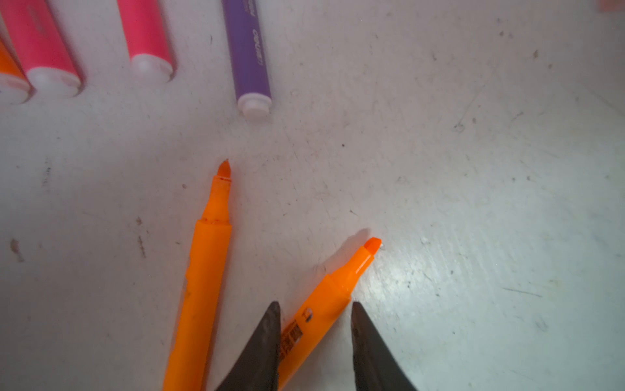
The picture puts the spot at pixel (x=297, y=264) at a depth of 0.104 m.
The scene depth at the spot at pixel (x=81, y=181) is 0.101 m.
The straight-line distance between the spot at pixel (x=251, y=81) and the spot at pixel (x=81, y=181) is 0.090 m.
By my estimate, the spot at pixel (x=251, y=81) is 0.096 m from the camera.
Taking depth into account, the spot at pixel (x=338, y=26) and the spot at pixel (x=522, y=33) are 0.097 m apart.
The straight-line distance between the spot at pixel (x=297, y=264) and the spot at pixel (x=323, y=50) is 0.099 m.
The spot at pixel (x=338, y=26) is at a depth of 0.110 m.
